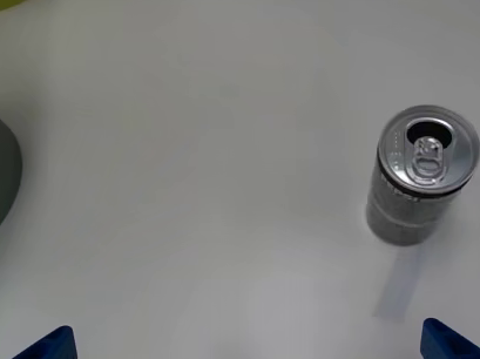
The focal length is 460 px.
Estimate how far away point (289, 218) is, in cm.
35.5
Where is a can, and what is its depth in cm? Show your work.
Pixel: (419, 163)
Edge pixels: (377, 155), (457, 195)
Apparent span = √((457 - 377)² + (195 - 155)²) = 89 px
True span ≈ 4.7 cm
Depth = focal length · true span / apparent span = 460 · 4.7 / 89 = 24.3 cm
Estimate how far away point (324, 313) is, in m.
0.326
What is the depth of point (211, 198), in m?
0.372
